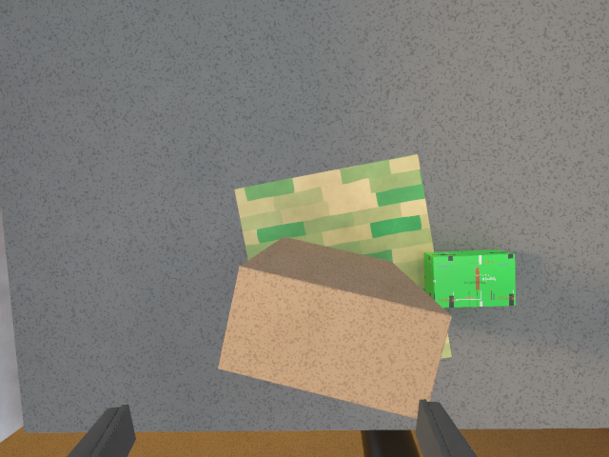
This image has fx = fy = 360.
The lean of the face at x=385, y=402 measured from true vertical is 90°.
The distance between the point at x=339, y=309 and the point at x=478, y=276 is 26.7 centimeters.
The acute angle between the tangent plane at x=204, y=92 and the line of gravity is 90°.
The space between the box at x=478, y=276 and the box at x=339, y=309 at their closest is 4.3 centimeters.
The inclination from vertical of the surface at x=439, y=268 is 89°.
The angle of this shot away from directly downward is 5°.
